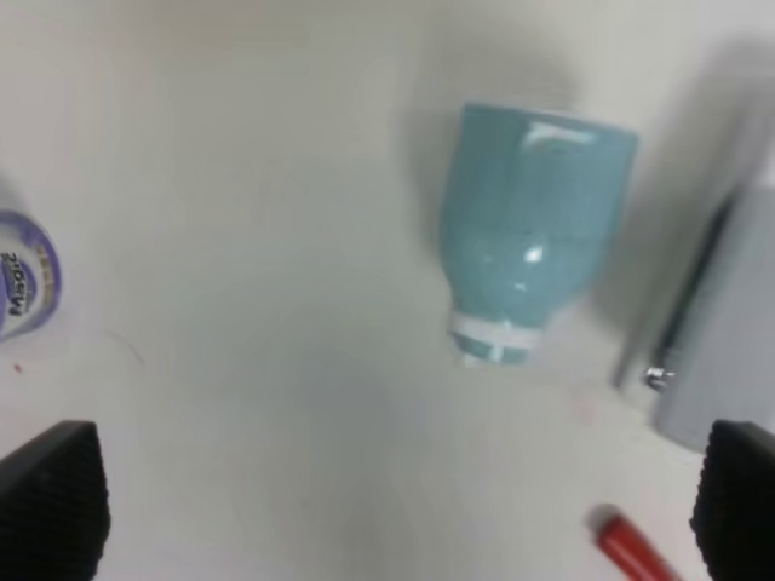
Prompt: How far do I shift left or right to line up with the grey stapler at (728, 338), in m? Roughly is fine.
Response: 0.10 m to the right

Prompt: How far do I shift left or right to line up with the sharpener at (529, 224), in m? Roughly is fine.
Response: 0.04 m to the right

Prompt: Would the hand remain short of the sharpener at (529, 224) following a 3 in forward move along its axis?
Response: yes

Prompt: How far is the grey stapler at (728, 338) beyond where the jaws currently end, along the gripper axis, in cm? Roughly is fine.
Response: 10 cm

